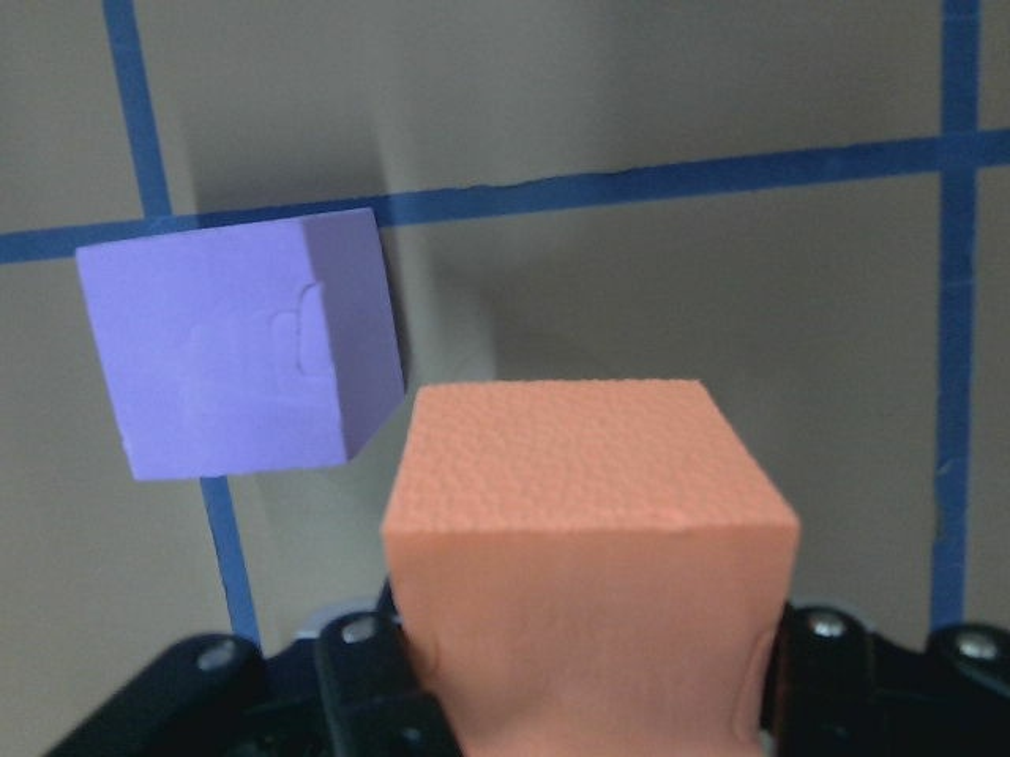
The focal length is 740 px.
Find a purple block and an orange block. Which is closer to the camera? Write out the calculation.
Purple block: at (246, 338), depth ≈ 17.7 cm
Orange block: at (591, 543), depth ≈ 10.7 cm
Depths: 10.7 < 17.7
Closer to the camera: orange block
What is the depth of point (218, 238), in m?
0.172
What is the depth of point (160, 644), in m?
0.272
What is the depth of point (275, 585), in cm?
26.1
